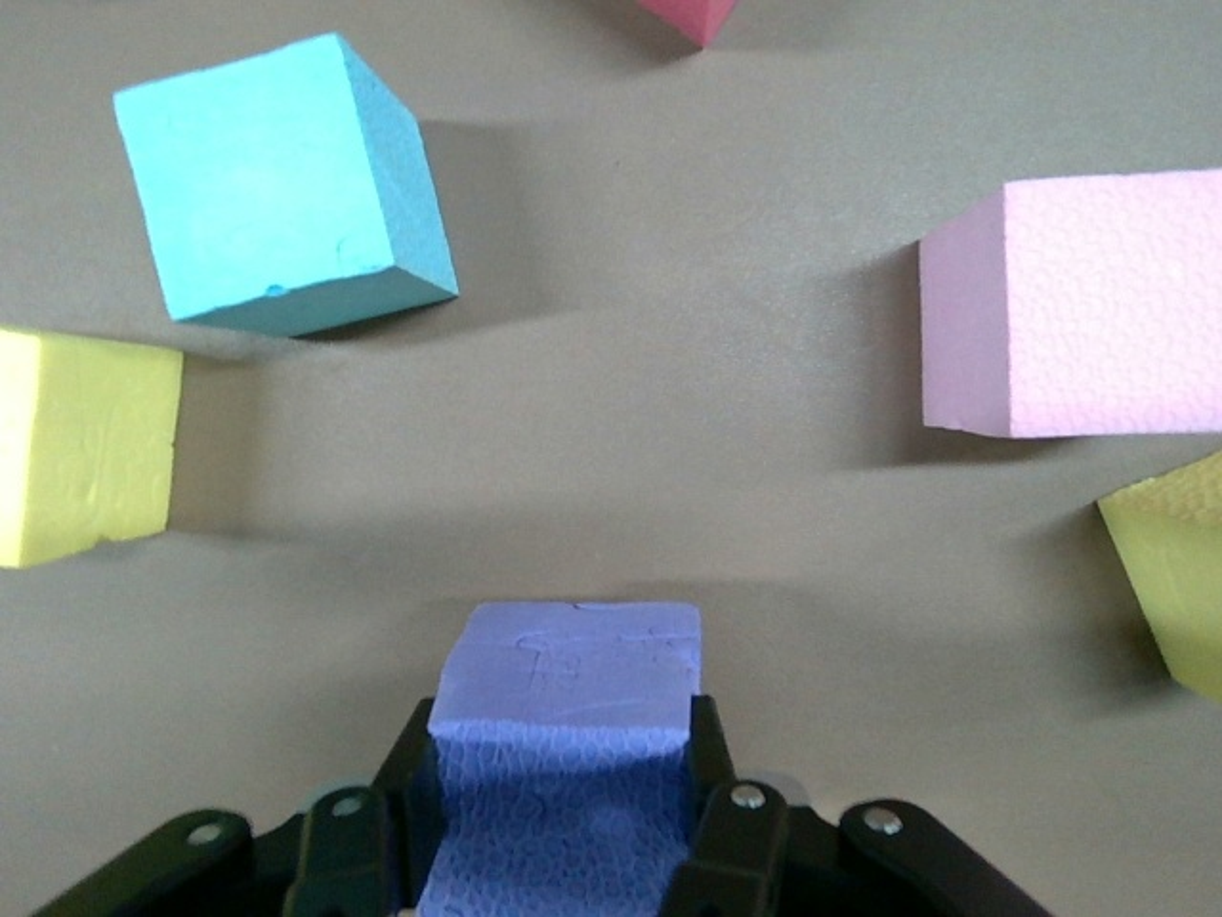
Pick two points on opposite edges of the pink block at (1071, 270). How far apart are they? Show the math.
Physical size ~ 5.9 cm
Edges: (1069, 178), (1077, 434)
Size in the image = sqrt((1077 - 1069)**2 + (434 - 178)**2) = 256 px
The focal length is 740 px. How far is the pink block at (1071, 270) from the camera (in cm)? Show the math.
Depth = focal length * physical size / size in the image = 740 * 5.9 / 256 = 17.1 cm
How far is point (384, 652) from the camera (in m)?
0.251
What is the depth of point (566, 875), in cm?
13.3
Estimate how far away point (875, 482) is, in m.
0.236
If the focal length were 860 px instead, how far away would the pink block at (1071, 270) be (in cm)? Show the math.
Depth = focal length * physical size / size in the image = 860 * 5.9 / 256 = 19.8 cm
